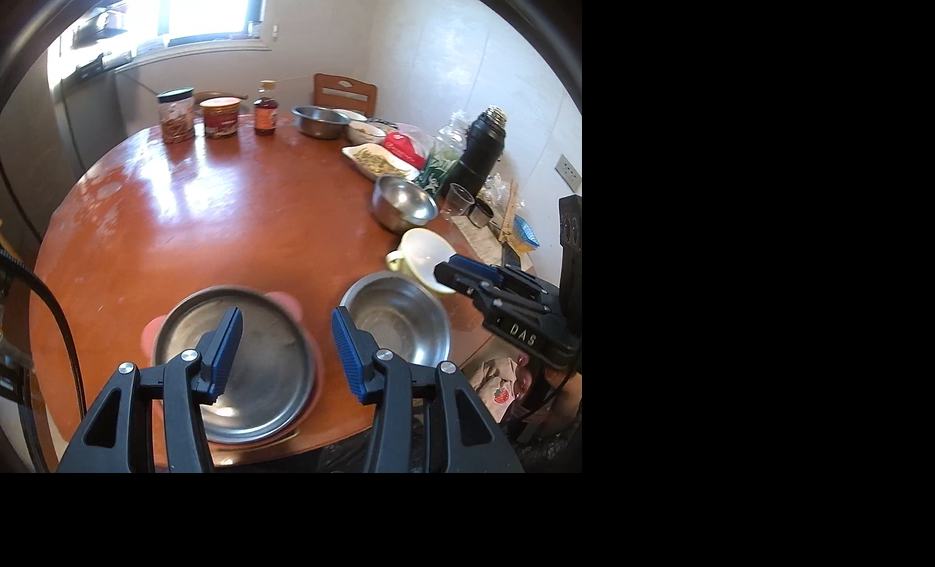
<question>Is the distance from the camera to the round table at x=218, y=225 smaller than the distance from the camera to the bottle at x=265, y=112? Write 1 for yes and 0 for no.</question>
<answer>1</answer>
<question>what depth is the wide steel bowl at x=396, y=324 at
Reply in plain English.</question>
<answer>Estimated at 0.245 metres.</answer>
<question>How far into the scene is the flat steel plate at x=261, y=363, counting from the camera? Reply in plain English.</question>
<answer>I'd say 0.183 metres.</answer>
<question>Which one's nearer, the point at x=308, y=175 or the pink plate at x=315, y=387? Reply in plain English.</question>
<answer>The pink plate at x=315, y=387 sits closer.</answer>
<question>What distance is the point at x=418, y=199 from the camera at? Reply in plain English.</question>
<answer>I'd say 0.342 metres.</answer>
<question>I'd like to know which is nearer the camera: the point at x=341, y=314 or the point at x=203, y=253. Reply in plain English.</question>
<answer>The closer one is the point at x=341, y=314.</answer>
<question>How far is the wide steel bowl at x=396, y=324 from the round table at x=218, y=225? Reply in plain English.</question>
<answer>They're about 0.279 metres apart.</answer>
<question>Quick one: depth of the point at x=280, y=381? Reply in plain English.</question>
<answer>0.175 metres, roughly.</answer>
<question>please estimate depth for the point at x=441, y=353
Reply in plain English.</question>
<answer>0.193 metres, roughly.</answer>
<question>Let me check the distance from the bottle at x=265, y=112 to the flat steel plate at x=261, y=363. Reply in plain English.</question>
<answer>Best guess: 0.538 metres.</answer>
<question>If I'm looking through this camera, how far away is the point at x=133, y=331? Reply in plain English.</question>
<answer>Its depth is about 0.198 metres.</answer>
